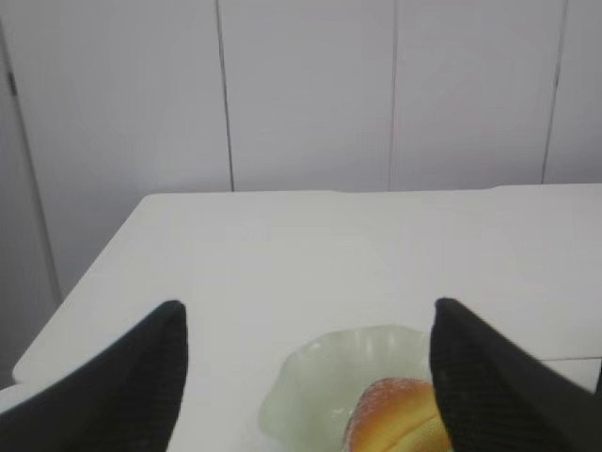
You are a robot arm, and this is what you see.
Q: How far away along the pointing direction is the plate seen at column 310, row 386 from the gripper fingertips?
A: 0.216 meters
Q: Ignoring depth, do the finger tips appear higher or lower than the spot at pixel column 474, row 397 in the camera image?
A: higher
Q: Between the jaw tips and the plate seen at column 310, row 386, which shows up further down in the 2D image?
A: the plate seen at column 310, row 386
